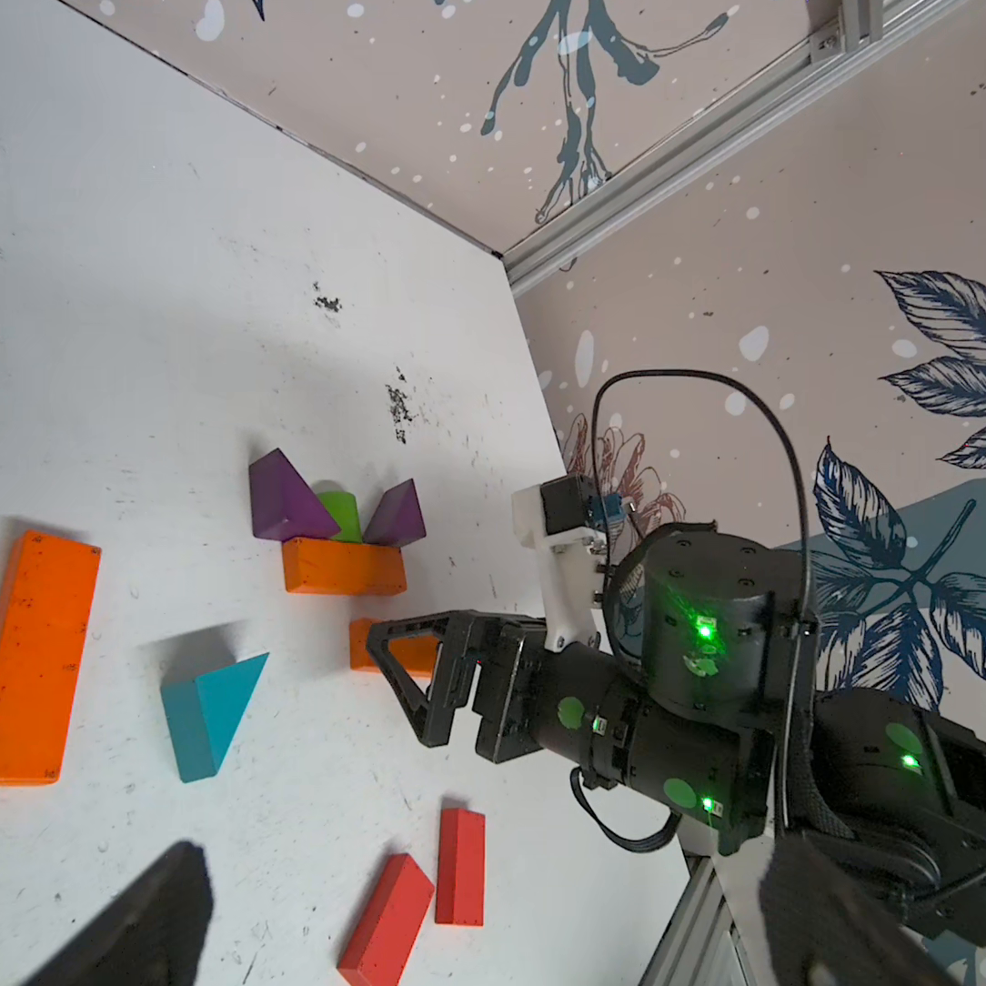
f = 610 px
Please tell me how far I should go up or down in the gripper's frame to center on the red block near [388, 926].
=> Down 23.9 centimeters
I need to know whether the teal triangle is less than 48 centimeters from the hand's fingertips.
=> Yes
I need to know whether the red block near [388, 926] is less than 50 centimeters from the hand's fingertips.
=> Yes
